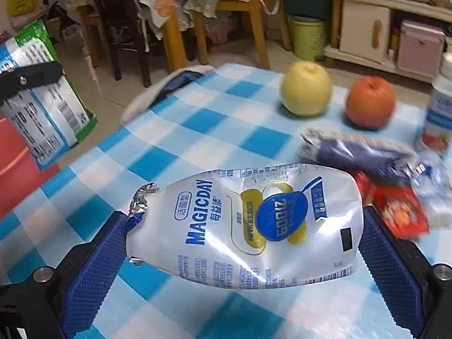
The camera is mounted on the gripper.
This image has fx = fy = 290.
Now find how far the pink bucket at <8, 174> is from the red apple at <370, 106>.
approximately 53.3 cm
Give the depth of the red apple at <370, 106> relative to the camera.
approximately 37.2 cm
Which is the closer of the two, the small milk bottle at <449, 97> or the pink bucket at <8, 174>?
the small milk bottle
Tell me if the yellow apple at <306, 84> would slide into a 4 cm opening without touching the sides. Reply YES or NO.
NO
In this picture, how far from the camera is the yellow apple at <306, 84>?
approximately 40.2 cm
